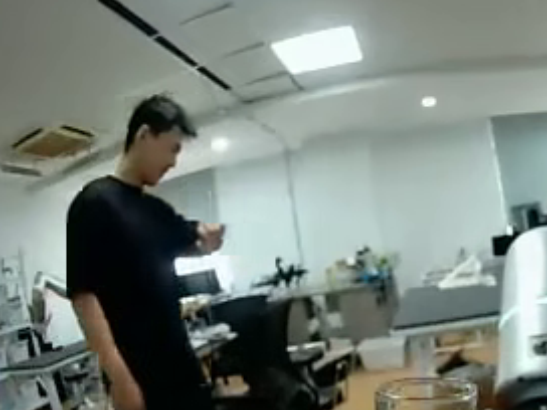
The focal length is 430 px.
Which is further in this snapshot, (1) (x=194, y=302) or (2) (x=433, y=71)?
(1) (x=194, y=302)

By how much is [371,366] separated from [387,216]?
2.050 m

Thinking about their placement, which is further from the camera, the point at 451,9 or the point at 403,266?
the point at 403,266

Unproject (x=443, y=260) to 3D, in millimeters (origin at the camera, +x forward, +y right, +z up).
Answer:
(4734, 1998, -645)

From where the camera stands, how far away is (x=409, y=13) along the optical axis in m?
2.643

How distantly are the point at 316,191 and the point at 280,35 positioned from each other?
2.677 meters

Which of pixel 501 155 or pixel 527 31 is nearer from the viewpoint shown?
pixel 527 31

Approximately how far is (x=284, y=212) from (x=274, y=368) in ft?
11.642

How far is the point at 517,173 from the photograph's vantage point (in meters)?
4.596

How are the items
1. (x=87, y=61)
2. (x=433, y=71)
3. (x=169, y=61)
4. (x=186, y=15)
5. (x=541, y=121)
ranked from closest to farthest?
(x=186, y=15), (x=87, y=61), (x=169, y=61), (x=433, y=71), (x=541, y=121)

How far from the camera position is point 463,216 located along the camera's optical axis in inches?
186.21

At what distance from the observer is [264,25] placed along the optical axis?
2.714 m

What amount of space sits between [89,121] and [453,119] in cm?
407.3

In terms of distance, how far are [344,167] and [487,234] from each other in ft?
6.320

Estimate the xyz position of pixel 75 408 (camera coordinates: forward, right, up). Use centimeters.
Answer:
(387.4, -229.9, -193.7)

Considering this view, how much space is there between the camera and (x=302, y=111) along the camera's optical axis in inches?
168.10

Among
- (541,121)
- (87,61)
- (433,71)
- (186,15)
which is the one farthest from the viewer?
(541,121)

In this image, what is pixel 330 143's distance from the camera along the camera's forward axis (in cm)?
527.5

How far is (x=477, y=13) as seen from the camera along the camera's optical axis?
8.471ft

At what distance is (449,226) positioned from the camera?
15.623 feet

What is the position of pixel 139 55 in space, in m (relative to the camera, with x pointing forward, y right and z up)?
(2.793, -1.003, 1.043)

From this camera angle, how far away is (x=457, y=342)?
3.373m

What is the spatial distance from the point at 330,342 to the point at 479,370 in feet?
6.022
